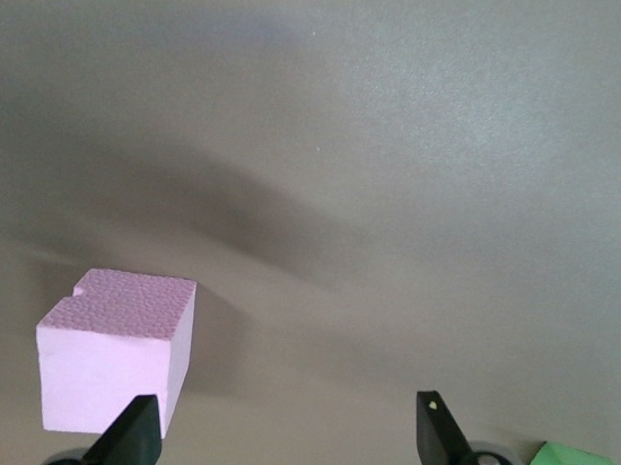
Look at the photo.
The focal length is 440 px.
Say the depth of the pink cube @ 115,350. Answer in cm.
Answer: 20 centimeters or so.
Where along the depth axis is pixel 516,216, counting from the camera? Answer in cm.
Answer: Its depth is about 24 centimeters.
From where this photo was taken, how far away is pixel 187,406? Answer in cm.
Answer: The camera is 28 centimeters from pixel 187,406.
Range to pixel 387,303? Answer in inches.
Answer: Around 10 inches.
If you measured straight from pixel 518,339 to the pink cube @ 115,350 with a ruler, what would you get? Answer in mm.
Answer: approx 235 millimeters
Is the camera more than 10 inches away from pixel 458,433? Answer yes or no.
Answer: no
